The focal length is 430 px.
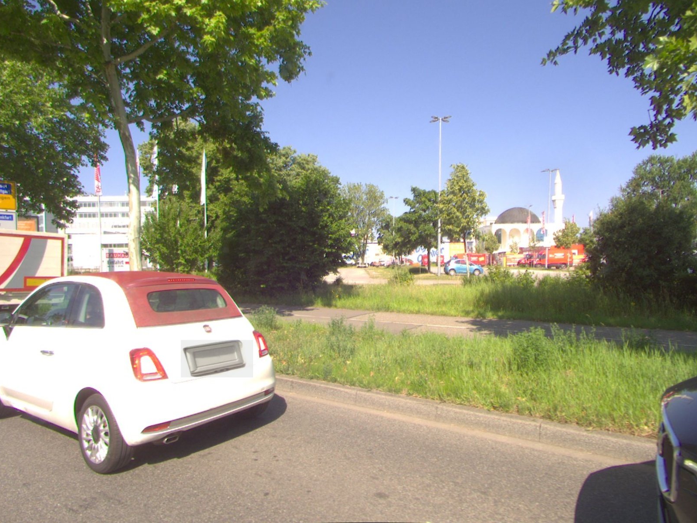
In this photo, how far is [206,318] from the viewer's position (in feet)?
12.7

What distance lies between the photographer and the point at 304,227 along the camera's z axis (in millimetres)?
18243

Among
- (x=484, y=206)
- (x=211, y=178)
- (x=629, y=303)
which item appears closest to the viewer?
(x=629, y=303)

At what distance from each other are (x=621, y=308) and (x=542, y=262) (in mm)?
52337

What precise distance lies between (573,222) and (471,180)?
31771mm

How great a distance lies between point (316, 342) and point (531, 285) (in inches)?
360

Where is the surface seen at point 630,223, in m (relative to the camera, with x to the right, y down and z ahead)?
(7.95, -1.03, 11.73)

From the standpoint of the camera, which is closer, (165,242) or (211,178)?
(165,242)

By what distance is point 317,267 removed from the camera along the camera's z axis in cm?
1826

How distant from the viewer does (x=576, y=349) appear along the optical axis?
5253 millimetres

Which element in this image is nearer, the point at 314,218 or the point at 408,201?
the point at 314,218

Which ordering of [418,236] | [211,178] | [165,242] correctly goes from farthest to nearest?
[211,178], [418,236], [165,242]

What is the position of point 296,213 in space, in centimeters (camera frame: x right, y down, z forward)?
(-211, -184, 1739)

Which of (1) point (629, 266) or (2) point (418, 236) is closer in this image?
(1) point (629, 266)

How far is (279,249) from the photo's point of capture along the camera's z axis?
1705 centimetres

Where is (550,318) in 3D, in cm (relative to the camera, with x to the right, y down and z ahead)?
(534, 144, 1103)

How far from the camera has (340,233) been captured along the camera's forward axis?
57.9 feet

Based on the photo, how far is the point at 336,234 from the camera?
701 inches

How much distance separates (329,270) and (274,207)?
4103mm

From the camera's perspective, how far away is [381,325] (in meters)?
11.2

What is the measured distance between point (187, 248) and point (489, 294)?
16913 mm

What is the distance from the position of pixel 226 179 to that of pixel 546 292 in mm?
47666

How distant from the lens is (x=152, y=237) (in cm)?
2341
